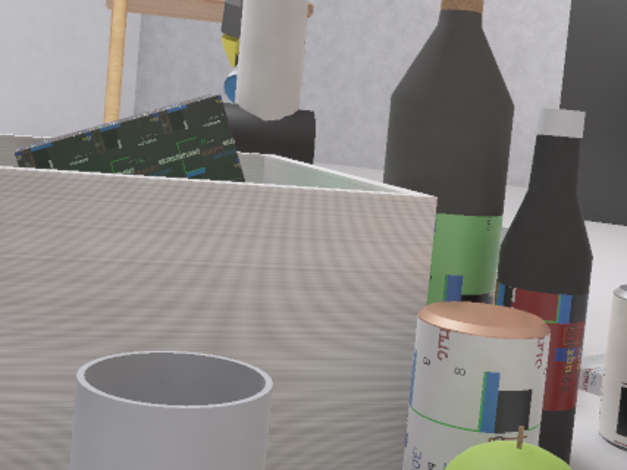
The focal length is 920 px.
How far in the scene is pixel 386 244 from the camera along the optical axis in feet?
1.82

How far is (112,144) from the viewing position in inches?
30.15

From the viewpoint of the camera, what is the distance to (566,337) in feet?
1.91

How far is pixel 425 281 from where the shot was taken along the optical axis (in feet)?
1.85

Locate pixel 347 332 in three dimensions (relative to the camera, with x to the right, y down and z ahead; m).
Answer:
(0.020, 0.059, 0.555)

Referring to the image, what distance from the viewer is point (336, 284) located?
0.55m

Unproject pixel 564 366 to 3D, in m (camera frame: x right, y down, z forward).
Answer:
(0.160, 0.083, 0.586)

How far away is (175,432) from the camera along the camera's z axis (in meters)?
0.37

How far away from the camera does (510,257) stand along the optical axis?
591mm

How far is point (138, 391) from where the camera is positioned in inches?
17.44

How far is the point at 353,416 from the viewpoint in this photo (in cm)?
56.4

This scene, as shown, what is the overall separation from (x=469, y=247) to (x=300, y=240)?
0.14m

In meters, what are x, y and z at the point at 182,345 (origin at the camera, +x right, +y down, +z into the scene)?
(-0.074, 0.063, 0.526)
